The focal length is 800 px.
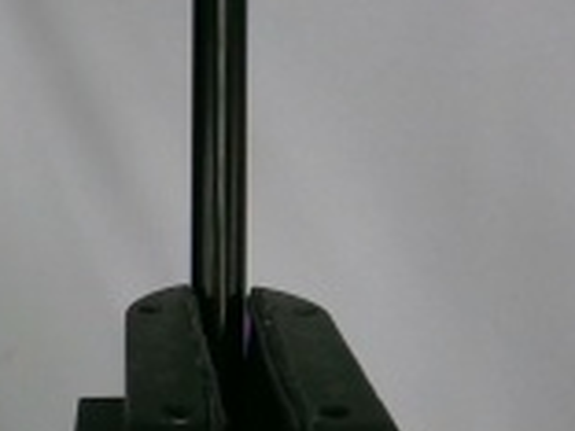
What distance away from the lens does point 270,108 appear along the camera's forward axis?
23.8 centimetres

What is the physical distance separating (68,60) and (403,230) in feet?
0.359

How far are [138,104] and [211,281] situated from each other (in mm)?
151

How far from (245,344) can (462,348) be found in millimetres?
138

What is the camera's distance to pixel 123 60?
239mm

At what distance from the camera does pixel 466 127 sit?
0.240 metres

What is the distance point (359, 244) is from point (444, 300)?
27mm

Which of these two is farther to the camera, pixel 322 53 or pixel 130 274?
pixel 322 53

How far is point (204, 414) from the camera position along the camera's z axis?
7.6 centimetres

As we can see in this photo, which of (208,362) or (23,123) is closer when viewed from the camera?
(208,362)

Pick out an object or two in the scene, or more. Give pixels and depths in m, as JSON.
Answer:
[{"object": "pen", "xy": [219, 86], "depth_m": 0.093}]

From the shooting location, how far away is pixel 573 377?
0.224 m

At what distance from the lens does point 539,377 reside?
0.223 metres

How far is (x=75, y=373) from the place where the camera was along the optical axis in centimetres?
21.4

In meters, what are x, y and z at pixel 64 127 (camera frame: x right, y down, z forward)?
(-0.066, -0.026, 0.232)

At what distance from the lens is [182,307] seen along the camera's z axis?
95mm

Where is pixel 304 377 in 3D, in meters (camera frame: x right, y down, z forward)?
(0.002, 0.017, 0.085)

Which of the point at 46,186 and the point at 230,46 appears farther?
the point at 46,186
